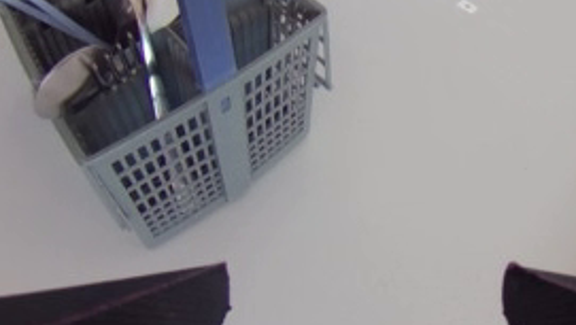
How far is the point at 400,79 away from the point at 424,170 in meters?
0.088

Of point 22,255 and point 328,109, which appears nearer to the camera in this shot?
point 22,255

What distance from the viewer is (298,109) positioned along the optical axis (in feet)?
1.017

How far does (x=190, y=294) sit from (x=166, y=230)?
217 millimetres

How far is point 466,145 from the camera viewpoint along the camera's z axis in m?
0.350

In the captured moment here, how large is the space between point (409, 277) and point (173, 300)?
9.44 inches

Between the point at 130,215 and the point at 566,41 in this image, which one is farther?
the point at 566,41

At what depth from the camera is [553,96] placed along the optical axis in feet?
1.240

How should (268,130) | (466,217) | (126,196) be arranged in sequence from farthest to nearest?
(466,217) > (268,130) > (126,196)

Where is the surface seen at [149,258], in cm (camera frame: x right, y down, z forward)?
(-9.2, 6.2, 30.5)

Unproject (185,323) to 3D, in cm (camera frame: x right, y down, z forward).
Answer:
(-2.0, 3.1, 8.8)

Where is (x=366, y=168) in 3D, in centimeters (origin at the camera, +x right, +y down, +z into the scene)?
(5.5, 0.5, 33.9)

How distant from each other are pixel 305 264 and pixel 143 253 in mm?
107

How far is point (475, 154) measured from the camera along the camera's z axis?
345 mm

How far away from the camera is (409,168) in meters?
0.339

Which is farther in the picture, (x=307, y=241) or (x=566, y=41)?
(x=566, y=41)

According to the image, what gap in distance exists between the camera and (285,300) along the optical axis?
29.0cm

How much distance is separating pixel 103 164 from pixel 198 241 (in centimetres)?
11.4

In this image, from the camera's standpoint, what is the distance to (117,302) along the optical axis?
0.226 feet

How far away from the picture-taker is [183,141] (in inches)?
9.39

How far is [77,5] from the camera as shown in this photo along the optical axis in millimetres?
303

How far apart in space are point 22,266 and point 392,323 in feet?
0.831

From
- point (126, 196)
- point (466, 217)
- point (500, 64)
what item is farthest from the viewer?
point (500, 64)
